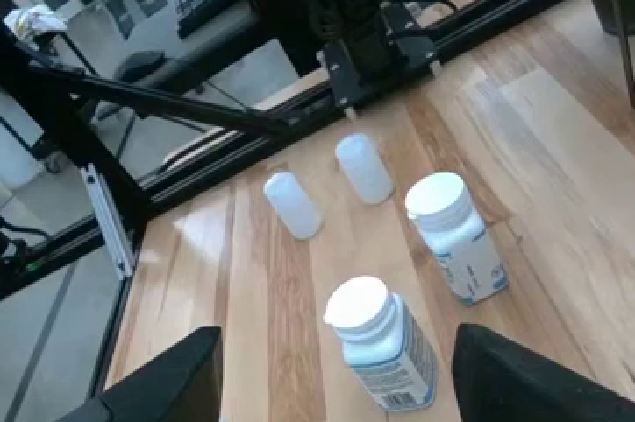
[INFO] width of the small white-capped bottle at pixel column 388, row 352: 0.047 meters
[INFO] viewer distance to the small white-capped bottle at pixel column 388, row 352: 0.329 meters
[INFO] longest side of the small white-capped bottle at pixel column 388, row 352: 0.093 meters
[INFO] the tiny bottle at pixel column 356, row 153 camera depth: 0.506 meters
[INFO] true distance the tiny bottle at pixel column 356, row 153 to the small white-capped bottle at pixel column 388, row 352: 0.231 meters
